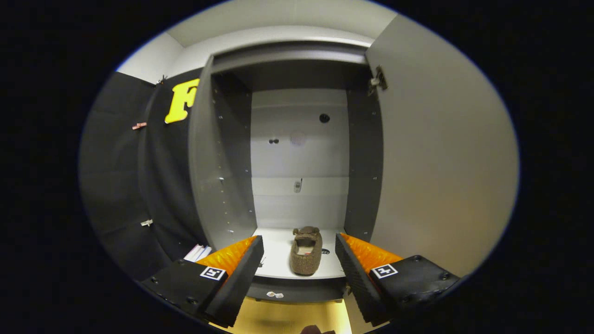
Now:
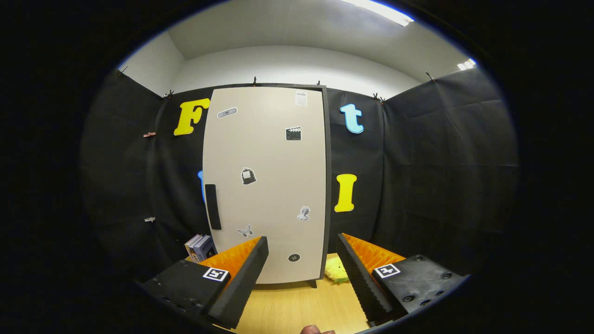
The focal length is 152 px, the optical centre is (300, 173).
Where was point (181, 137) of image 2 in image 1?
[174, 124]
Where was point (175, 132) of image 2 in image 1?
[167, 120]
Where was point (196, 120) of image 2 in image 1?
[190, 103]
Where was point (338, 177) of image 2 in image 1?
hidden
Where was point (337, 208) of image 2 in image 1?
hidden
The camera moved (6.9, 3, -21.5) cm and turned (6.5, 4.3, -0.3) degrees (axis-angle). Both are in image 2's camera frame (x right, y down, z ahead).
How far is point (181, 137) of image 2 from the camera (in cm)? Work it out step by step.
Match in image 1: (174, 124)
Lens distortion: too large to triangulate
Depth ≈ 76.1 cm
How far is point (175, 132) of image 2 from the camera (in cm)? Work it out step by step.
Match in image 1: (167, 120)
Lens distortion: too large to triangulate
Depth ≈ 74.7 cm
